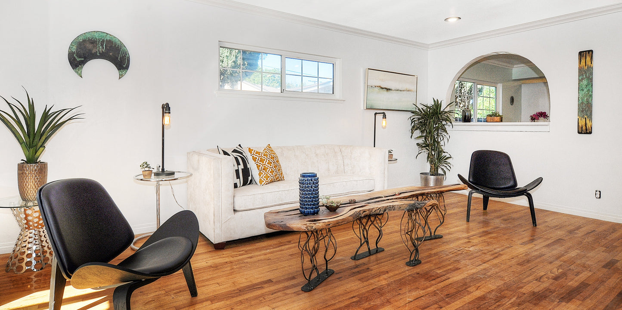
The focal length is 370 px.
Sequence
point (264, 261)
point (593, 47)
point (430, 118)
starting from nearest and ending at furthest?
1. point (264, 261)
2. point (593, 47)
3. point (430, 118)

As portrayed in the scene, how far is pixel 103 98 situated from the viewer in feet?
11.3

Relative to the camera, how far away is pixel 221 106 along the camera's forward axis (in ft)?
13.4

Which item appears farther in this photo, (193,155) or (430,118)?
(430,118)

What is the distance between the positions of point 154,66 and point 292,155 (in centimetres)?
176

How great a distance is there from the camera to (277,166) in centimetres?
397

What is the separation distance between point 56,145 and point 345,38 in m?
3.66

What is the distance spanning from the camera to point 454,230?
3.81 meters

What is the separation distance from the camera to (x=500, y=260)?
2.96 meters

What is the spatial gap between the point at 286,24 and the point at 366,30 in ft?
4.36

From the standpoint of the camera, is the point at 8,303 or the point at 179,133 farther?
the point at 179,133

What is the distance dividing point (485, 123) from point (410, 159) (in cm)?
127

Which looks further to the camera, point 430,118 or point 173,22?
point 430,118

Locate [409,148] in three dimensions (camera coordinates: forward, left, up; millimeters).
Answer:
(6090, -1640, 107)

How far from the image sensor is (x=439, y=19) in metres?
4.77

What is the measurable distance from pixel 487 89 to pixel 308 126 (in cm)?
558

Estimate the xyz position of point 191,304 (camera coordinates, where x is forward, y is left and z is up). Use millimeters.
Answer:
(2197, 718, -899)

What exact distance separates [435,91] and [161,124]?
4452mm

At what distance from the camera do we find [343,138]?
17.2 feet

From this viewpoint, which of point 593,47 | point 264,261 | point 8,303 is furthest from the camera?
point 593,47

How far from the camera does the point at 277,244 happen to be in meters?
3.36

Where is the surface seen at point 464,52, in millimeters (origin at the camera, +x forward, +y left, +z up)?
(5762, -2419, 1613)

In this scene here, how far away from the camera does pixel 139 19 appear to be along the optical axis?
358cm
